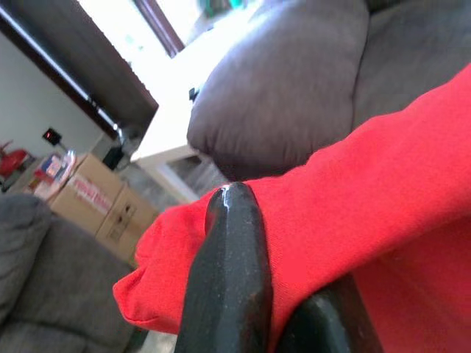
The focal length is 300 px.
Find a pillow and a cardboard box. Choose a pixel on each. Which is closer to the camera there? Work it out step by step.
Pillow: pixel (274, 103), depth ≈ 45.0 cm
Cardboard box: pixel (85, 200), depth ≈ 100.1 cm
Compare the depths: 45.0 < 100.1
Answer: pillow
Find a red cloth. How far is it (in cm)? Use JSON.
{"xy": [377, 207], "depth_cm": 6.0}
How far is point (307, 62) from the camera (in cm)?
50.2
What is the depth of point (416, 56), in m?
0.526
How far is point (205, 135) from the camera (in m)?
0.494
